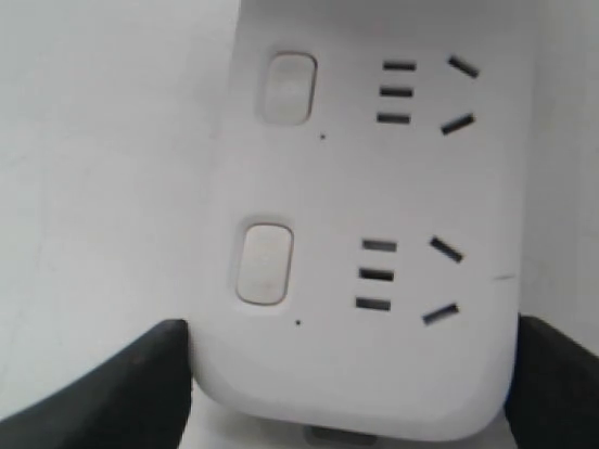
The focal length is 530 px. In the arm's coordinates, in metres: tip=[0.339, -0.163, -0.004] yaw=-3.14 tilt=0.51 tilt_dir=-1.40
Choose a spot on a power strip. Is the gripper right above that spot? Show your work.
Power strip: pixel (369, 358)
Spot straight below the gripper: (352, 378)
Offset right in the image: about 0.005 m
Offset up in the image: about 0.005 m
Image right, in the arm's axes = (cos(yaw), sin(yaw)) = (cos(-3.14), sin(-3.14)) = (-1.000, -0.002)
Image up, in the arm's axes = (-sin(yaw), cos(yaw)) = (0.002, -1.000)
Move = offset right * image right + offset up * image up = 0.005 * (-1.000, -0.002) + 0.005 * (0.002, -1.000) = (-0.005, -0.005) m
Target = tip + move = (0.339, -0.163) + (-0.005, -0.005) = (0.334, -0.168) m
Distance to move = sqrt((-0.005)^2 + (-0.005)^2) = 0.007 m
Lined up (within 0.02 m)? 0.007 < 0.02, so yes
